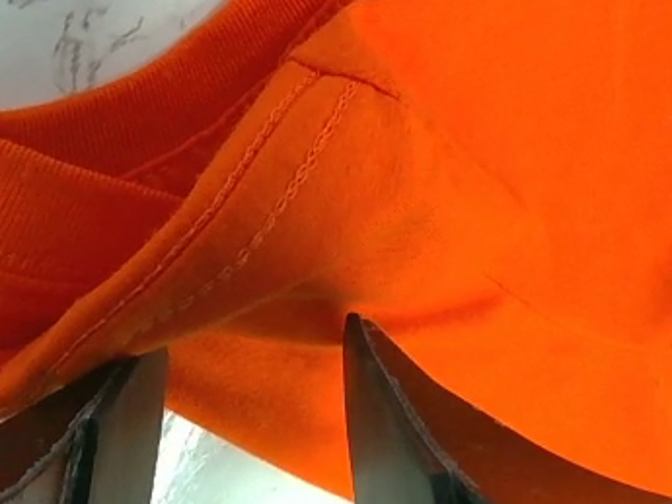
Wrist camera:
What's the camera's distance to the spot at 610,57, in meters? 0.192
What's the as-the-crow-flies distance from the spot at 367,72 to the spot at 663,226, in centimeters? 12.2
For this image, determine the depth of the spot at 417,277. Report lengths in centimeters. 16.5
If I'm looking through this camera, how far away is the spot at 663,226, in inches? 8.8
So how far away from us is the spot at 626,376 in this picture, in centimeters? 23.3
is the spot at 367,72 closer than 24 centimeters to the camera yes
